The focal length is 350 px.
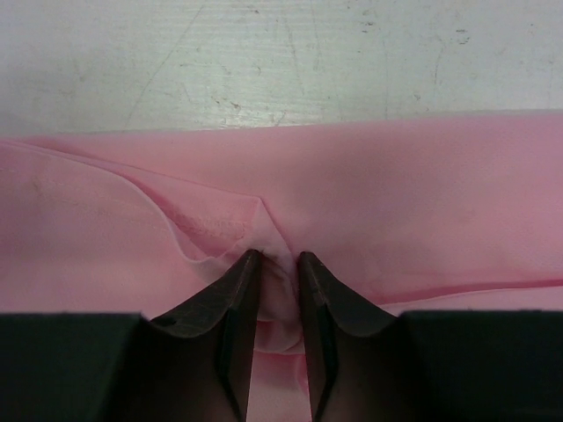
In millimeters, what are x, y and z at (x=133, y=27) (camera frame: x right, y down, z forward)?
(-63, -78, 147)

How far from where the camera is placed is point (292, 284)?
14.7 centimetres

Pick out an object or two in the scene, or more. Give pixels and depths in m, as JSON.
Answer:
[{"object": "pink t-shirt", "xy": [422, 193], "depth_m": 0.142}]

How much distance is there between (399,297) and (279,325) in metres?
0.052

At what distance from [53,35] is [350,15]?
12.9 cm

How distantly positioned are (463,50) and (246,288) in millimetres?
128

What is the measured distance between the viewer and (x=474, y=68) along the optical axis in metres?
0.140

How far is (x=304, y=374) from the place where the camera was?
0.076 m

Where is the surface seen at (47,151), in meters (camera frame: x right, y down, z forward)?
(-0.102, -0.025, 0.150)

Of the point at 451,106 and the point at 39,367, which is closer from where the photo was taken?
the point at 39,367

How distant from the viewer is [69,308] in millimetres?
158

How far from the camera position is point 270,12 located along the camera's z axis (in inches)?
5.63

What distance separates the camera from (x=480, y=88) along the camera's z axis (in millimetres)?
141

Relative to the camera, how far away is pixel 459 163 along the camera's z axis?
0.461 ft

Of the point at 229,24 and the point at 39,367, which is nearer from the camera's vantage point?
the point at 39,367

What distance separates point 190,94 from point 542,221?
0.509ft

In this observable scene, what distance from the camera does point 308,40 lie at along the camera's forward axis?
143mm
